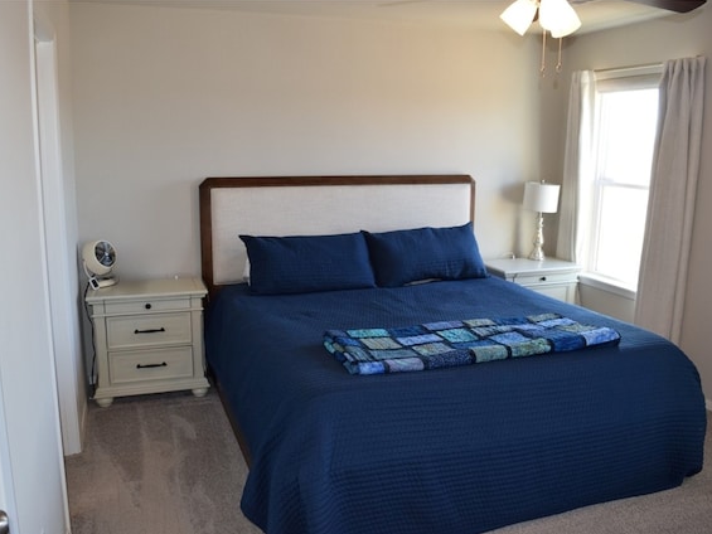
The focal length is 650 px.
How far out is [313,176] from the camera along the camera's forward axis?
13.9 feet

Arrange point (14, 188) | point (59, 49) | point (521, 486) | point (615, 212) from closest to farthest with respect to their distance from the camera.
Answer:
1. point (14, 188)
2. point (521, 486)
3. point (59, 49)
4. point (615, 212)

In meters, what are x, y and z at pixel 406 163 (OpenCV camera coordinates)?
(0.35, -0.72, 4.51)

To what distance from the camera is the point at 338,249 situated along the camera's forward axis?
3.92 meters

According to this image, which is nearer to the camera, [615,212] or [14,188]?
[14,188]

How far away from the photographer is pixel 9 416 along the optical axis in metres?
1.42

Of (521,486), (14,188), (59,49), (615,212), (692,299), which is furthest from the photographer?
(615,212)

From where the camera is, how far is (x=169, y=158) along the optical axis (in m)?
3.95

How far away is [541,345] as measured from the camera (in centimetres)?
274

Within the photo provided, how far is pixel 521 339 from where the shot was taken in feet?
9.28

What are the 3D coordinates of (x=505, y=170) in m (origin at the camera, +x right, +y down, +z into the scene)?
(1.10, -0.70, 4.80)

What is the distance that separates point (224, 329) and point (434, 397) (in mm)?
1499

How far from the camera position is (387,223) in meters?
4.44

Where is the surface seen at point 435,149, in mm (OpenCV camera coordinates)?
(553, -821, 4568)

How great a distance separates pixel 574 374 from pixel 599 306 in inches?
82.6

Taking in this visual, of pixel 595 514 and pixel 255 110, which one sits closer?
pixel 595 514

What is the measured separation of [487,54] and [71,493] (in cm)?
370

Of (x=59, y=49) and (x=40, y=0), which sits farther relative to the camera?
(x=59, y=49)

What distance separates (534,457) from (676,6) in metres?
2.04

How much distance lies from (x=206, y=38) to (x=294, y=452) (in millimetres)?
2695

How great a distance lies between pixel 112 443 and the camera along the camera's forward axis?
3.26 meters

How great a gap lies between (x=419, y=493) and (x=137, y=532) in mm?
1123

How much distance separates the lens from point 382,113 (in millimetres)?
4388
